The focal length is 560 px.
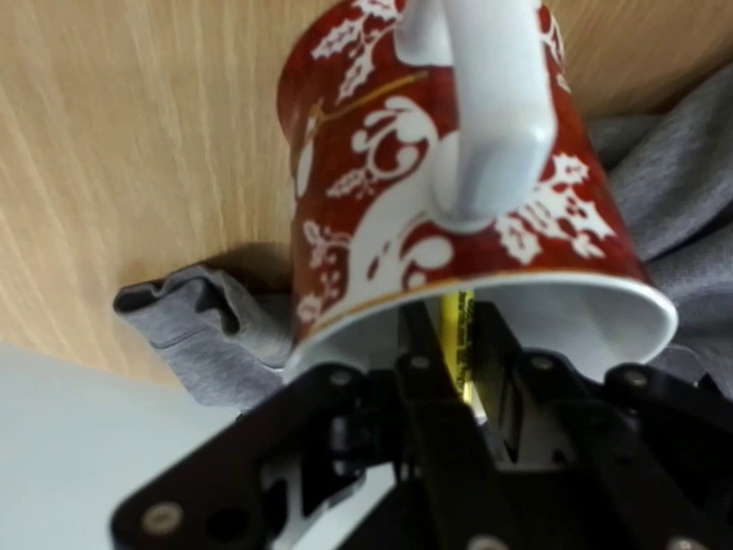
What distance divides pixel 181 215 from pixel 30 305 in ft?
0.365

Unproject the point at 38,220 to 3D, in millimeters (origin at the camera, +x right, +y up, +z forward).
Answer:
(-125, 21, 209)

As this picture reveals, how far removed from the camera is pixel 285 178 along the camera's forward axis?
0.656 feet

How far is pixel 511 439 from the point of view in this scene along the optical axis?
131 mm

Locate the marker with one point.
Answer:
(457, 328)

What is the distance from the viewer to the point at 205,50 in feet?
0.496

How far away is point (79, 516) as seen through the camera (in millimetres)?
1106

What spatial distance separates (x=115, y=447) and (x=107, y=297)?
1.070 m

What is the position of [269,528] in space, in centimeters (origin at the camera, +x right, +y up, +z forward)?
(-1.6, -4.1, 8.9)

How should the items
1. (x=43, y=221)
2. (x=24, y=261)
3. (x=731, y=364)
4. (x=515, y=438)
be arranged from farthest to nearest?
(x=24, y=261), (x=43, y=221), (x=731, y=364), (x=515, y=438)

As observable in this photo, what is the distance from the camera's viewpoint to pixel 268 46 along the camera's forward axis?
0.496ft

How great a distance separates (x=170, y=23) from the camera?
0.143m

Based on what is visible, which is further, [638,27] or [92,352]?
[92,352]

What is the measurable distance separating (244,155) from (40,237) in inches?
3.80

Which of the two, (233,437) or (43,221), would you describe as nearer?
(233,437)

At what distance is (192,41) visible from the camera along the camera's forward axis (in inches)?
5.84

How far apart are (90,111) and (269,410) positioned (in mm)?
114

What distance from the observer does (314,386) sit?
4.57 inches
